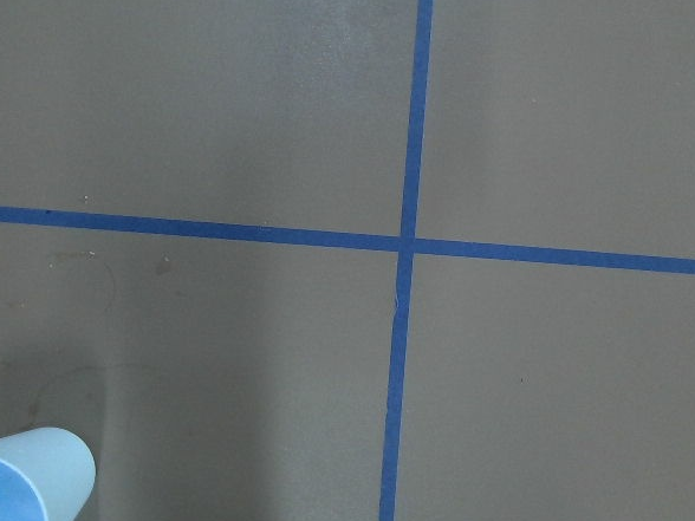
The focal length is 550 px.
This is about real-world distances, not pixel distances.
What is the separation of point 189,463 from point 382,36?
0.302m

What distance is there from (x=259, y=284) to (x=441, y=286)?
0.387 ft

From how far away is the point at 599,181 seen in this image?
0.362m

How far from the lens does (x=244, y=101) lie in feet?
1.151

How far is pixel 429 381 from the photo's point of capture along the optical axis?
35.5 cm

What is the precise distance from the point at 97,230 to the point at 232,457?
0.550 feet

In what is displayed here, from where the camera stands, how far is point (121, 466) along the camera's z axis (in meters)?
0.345

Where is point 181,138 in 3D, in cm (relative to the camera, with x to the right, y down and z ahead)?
(-10.6, -7.8, 34.9)

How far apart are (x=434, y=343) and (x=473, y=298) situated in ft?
0.128

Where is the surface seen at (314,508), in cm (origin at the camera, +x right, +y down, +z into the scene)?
(-2.1, 16.0, 35.1)

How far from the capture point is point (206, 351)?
34.8cm

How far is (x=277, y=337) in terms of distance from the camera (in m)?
0.350

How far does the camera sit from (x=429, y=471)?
355 mm

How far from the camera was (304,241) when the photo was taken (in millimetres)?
352

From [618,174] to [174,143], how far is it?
0.959ft

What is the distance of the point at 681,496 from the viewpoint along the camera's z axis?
0.364m

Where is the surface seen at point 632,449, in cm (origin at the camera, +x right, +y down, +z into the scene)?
(19.0, 12.6, 36.2)

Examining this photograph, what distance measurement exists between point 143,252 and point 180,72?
0.385ft
